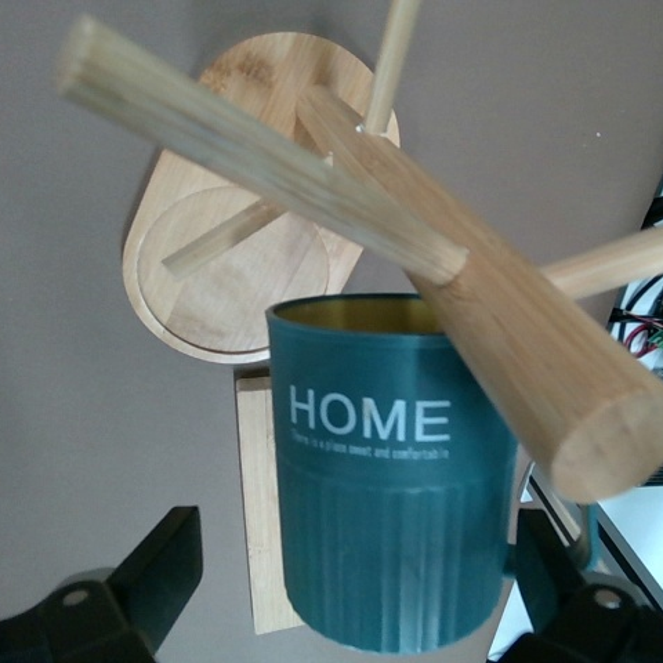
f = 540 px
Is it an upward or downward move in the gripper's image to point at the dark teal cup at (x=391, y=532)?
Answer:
Up, in its own frame.
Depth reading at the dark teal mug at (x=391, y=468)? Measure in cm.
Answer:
That's 13.7 centimetres.
